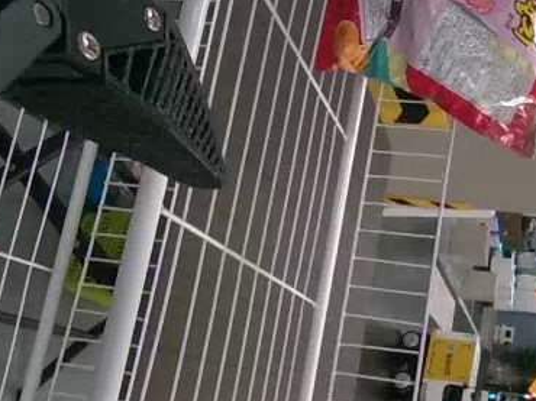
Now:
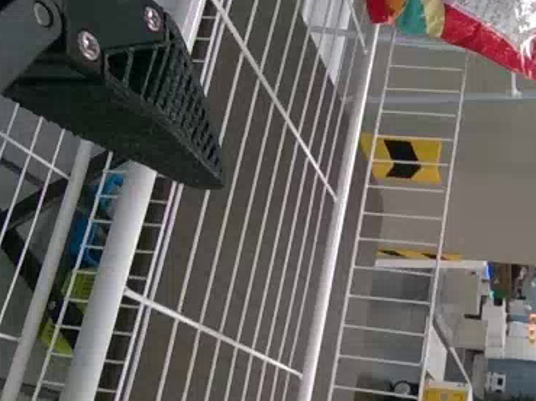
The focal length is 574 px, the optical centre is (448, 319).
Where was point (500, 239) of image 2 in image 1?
[509, 188]
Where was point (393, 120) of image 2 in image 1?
hidden
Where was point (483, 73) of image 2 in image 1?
hidden
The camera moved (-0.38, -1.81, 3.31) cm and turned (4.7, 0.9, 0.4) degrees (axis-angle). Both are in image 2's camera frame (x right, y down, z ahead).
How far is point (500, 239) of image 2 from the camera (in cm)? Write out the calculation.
In image 1: (509, 188)
Lens distortion: small
Corrected for the turn = (509, 188) rotated by (-4.7, -0.9, -0.4) degrees = (498, 237)
Disparity in x = 498 − 500 = -2 px, too small to triangulate
Depth by eye ≈ 214.4 cm
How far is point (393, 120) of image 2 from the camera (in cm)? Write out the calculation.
In image 1: hidden, so can't triangulate
Depth by eye ≈ 175.1 cm
